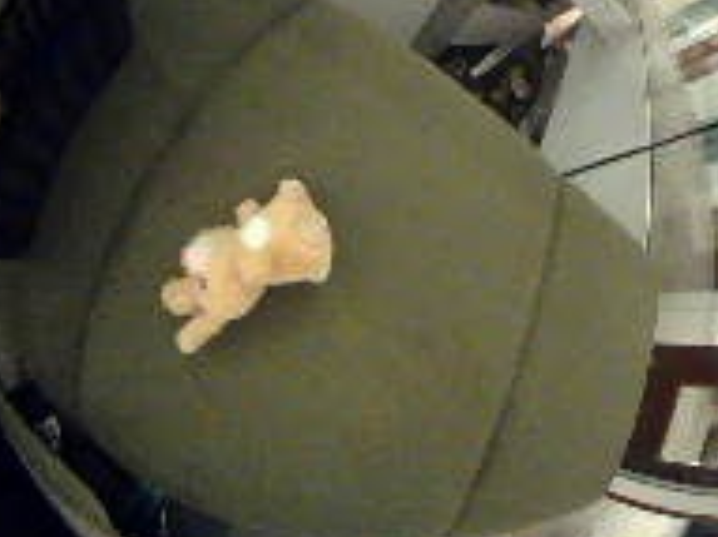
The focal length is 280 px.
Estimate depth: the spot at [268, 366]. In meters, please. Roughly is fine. approx. 0.32 meters
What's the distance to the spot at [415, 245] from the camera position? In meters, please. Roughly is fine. approx. 0.36 meters
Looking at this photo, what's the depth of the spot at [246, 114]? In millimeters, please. approx. 307 millimeters
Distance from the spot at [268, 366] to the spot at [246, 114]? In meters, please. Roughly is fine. approx. 0.28 meters
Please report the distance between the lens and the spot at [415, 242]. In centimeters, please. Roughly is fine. approx. 36 centimeters
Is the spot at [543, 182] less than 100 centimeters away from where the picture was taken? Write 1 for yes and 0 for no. 1
